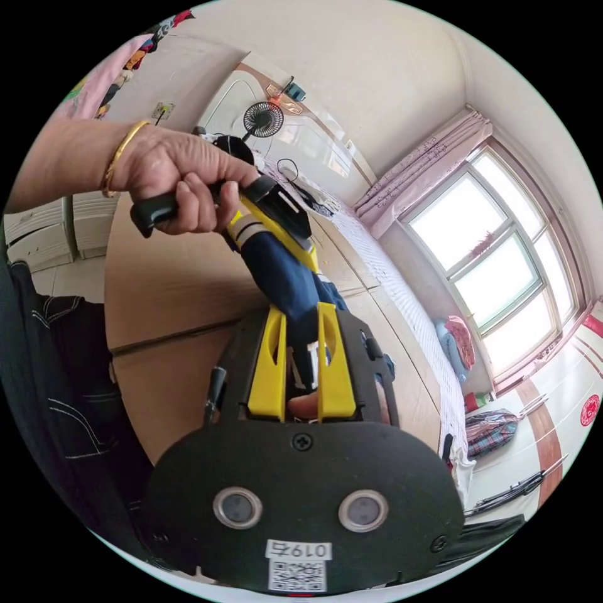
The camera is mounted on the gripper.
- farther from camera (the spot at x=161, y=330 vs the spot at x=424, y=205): spot at x=424, y=205
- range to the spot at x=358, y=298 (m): 0.49
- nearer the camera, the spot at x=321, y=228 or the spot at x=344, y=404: spot at x=344, y=404
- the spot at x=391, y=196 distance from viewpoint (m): 1.64
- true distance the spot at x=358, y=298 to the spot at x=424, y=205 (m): 2.24
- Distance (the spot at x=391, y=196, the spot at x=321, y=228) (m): 1.65
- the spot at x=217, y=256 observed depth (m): 0.24
